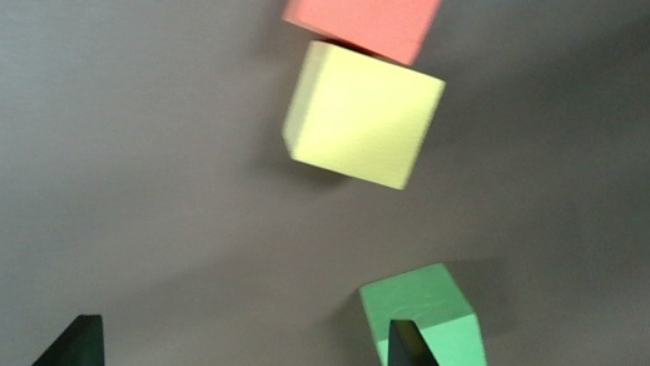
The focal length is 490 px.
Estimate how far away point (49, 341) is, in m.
0.34
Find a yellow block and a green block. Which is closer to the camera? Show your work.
Yellow block: at (361, 113), depth ≈ 24.2 cm
Green block: at (427, 297), depth ≈ 30.8 cm
Compare the depths: 24.2 < 30.8
Answer: yellow block
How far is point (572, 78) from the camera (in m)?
0.31
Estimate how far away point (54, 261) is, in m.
0.32
